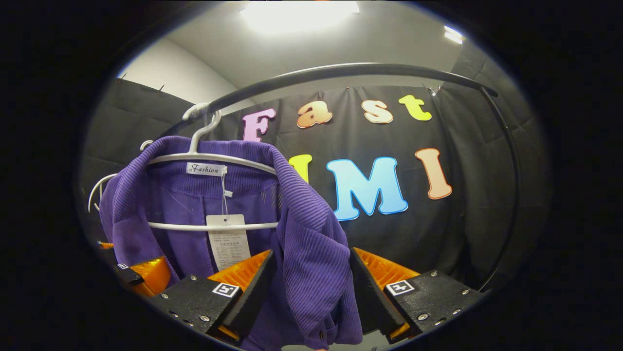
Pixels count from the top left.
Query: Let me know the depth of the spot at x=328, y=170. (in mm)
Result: 759
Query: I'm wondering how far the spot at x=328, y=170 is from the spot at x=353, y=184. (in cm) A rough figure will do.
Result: 15
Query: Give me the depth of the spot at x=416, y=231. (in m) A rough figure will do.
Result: 0.57
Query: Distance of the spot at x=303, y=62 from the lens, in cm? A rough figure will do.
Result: 157
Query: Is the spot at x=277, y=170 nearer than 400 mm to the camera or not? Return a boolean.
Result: True
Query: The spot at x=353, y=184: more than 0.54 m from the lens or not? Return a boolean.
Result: True
